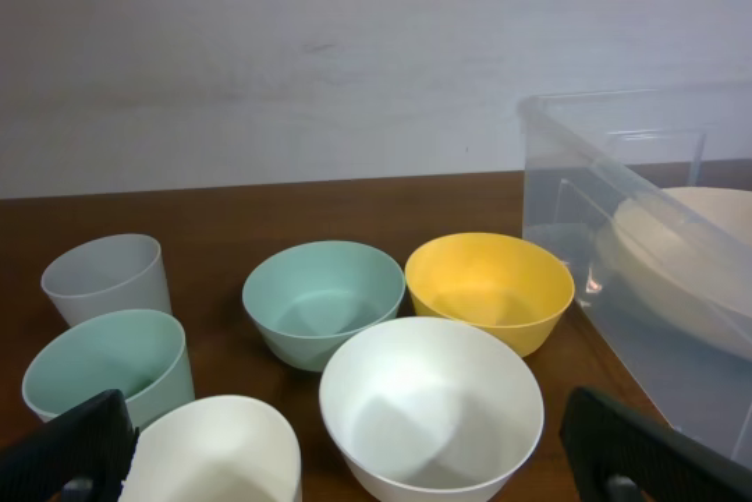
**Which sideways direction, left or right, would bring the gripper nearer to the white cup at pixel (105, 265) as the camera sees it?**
left

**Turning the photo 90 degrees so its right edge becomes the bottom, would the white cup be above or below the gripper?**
above

